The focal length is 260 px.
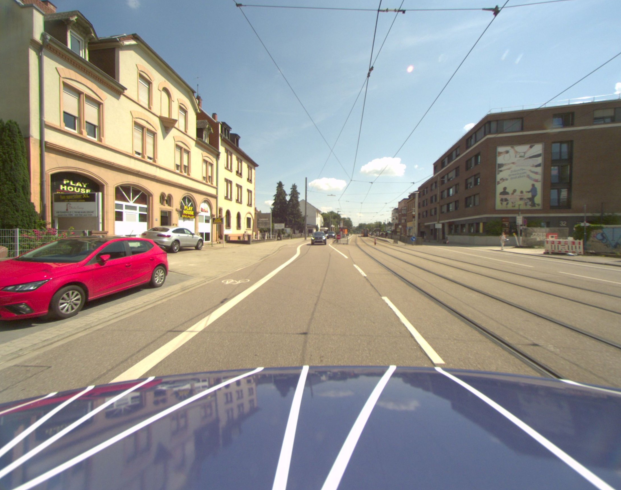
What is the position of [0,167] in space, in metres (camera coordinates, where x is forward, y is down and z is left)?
(9.06, -2.81, 11.29)

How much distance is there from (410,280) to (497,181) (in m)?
34.5

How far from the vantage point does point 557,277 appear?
9270mm

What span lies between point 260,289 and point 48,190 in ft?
35.6

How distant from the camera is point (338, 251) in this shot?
66.8 ft

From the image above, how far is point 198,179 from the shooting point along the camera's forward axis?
22.4m

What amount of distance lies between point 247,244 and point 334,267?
18.0 m

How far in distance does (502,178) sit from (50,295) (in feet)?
141

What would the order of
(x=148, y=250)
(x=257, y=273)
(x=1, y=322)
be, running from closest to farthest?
(x=1, y=322) < (x=148, y=250) < (x=257, y=273)

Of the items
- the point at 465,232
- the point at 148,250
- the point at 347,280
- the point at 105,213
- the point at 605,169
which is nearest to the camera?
the point at 148,250

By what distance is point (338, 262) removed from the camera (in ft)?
44.0

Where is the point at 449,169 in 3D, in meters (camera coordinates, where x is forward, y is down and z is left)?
(48.29, -14.13, -26.05)

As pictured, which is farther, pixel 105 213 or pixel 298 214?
pixel 298 214

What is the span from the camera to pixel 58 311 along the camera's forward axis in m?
4.52

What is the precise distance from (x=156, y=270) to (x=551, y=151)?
44376 mm

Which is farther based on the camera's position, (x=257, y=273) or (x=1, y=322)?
(x=257, y=273)

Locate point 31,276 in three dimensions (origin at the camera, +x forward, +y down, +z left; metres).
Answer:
(4.51, 0.55, 4.99)

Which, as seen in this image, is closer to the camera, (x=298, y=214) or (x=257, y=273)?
(x=257, y=273)

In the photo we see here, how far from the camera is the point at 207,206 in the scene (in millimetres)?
24318

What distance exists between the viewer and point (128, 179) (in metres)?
14.8

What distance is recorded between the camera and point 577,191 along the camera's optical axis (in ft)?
105

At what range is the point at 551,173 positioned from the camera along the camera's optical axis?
107ft

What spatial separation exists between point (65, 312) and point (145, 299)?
1928 millimetres
